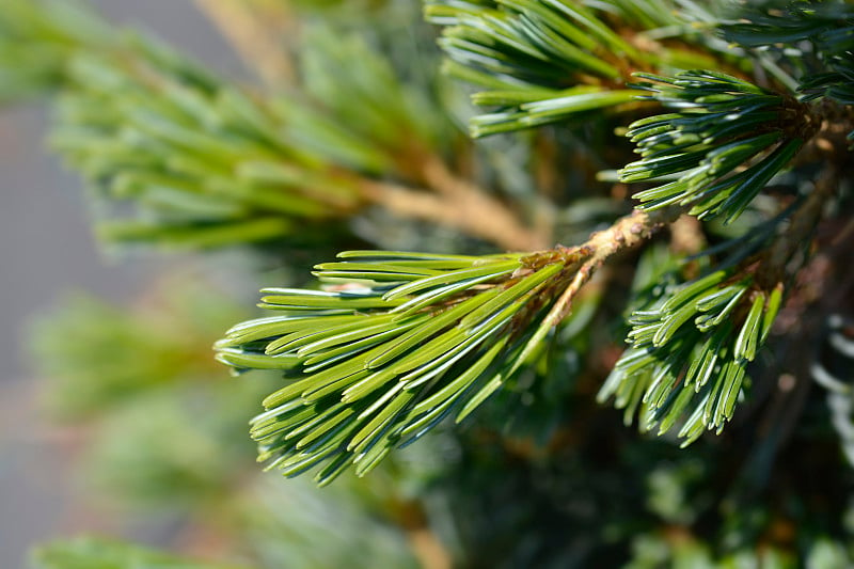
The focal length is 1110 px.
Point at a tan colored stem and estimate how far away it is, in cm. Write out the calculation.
Position in the image: (456, 209)
Edge pixels: (362, 182), (543, 237)
Apparent span = √((543 - 362)² + (237 - 182)²) = 189 px
Actual span ≈ 4.0 cm
Depth = focal length × actual span / apparent span = 1110 × 4.0 / 189 = 23.5 cm
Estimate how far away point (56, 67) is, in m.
0.271
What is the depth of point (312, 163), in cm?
23.0
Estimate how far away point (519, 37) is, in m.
0.169
